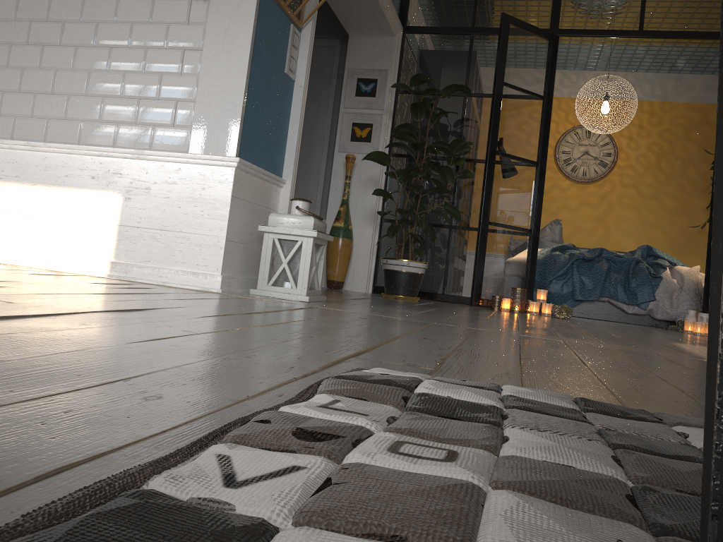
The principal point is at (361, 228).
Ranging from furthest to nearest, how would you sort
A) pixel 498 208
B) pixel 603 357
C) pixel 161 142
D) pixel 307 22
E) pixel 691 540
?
pixel 498 208, pixel 307 22, pixel 161 142, pixel 603 357, pixel 691 540

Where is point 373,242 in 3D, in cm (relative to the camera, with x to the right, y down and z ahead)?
(11, 12, 535)

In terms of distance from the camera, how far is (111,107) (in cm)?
291

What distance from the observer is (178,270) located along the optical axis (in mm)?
2759

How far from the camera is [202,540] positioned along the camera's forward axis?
0.30m

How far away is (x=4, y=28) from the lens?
3.10 metres

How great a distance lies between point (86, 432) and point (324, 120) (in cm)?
549

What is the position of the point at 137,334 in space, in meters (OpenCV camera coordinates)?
(-0.41, 0.19, 1.14)

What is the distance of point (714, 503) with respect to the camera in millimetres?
256

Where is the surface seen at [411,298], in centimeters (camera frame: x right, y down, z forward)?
(36, 52, 457)

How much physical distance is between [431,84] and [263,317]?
4.06m

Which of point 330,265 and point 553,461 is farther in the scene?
point 330,265

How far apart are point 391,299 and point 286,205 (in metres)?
1.40

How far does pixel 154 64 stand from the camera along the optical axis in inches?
113

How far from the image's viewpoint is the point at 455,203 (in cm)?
530

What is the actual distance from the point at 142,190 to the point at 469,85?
3.34 meters

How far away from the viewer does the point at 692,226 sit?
23.9 ft

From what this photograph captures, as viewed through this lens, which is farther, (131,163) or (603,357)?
(131,163)

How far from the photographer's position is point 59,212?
116 inches

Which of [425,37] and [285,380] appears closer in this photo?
[285,380]

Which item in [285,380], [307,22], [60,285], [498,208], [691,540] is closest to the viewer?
[691,540]

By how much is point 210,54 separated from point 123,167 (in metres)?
0.66

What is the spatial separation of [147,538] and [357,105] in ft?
17.3
